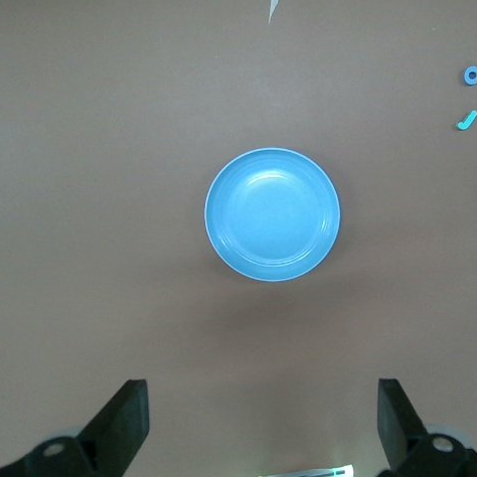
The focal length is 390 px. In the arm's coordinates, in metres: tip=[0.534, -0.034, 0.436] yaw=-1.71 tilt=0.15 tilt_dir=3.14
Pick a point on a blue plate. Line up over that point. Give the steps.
Blue plate: at (273, 212)
Going straight down, the gripper lands at: (276, 214)
Gap right in the picture ≈ -0.006 m
Gap up in the picture ≈ 0.003 m
Picture right, in the arm's axes = (cos(yaw), sin(yaw)) = (cos(-1.71), sin(-1.71)) = (-0.139, -0.990)
Picture up, in the arm's axes = (-sin(yaw), cos(yaw)) = (0.990, -0.139)
Move = gap right × picture right + gap up × picture up = -0.006 × (-0.139, -0.990) + 0.003 × (0.990, -0.139) = (0.004, 0.006) m
Target = tip + move = (0.534, -0.034) + (0.004, 0.006) = (0.538, -0.028) m
Length of the move = √(0.004² + 0.006²) = 0.007 m
Lined up to begin with (within 0.02 m)? 0.007 < 0.02, so yes
